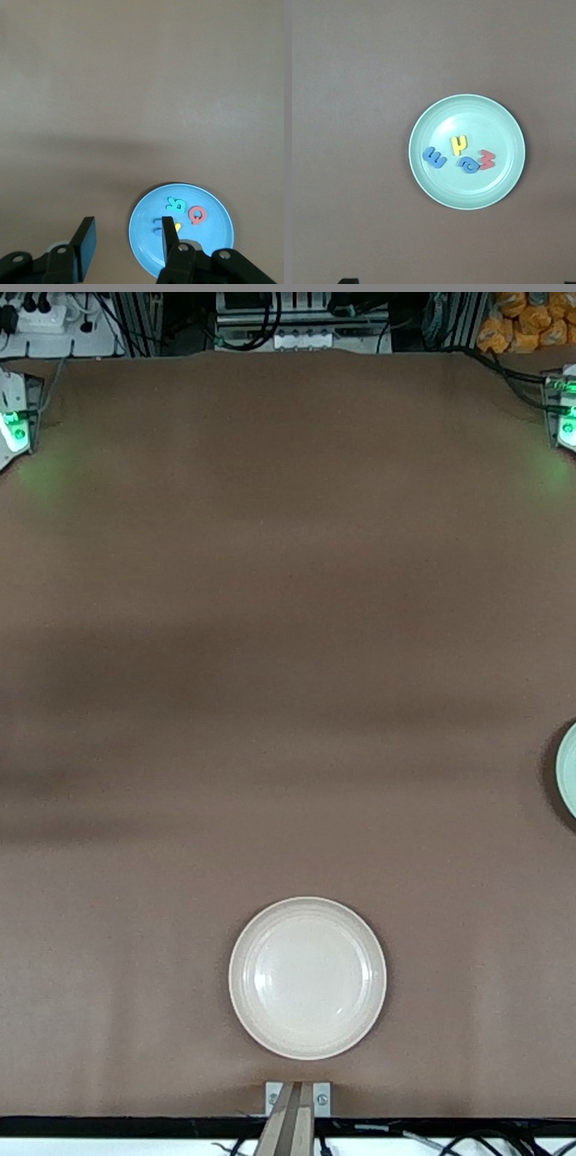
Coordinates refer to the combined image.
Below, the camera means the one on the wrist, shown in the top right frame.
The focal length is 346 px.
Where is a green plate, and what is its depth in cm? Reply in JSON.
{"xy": [463, 192], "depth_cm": 62.0}
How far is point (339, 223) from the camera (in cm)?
64.2
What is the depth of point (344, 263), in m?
0.65
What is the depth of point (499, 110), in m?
0.59
